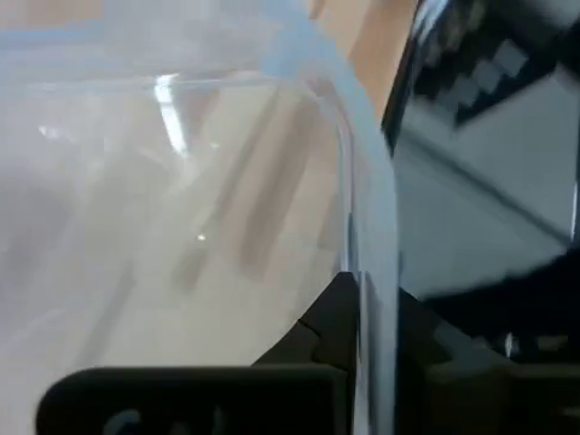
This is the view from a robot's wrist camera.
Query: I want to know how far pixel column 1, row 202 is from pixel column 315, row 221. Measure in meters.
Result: 0.208 meters
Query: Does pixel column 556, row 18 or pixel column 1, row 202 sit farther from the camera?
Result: pixel column 556, row 18
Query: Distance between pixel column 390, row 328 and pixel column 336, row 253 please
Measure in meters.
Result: 0.251 meters
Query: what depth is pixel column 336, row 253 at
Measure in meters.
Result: 0.323 meters
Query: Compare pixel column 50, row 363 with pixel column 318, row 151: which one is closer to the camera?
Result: pixel column 50, row 363
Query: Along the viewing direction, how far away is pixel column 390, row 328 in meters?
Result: 0.073 meters
